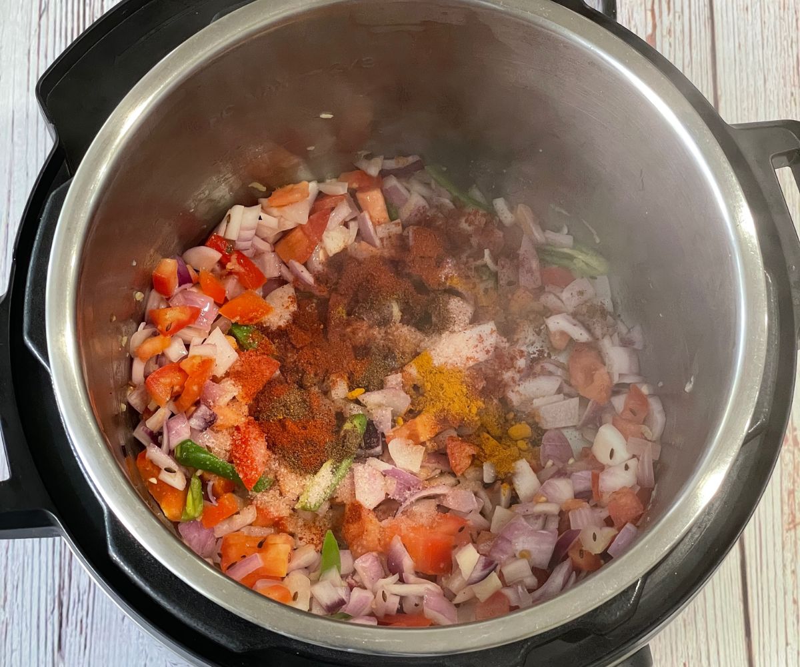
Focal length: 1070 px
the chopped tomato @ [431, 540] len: 33 millimeters
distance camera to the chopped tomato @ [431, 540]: 417 millimeters
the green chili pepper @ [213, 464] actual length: 39 millimeters
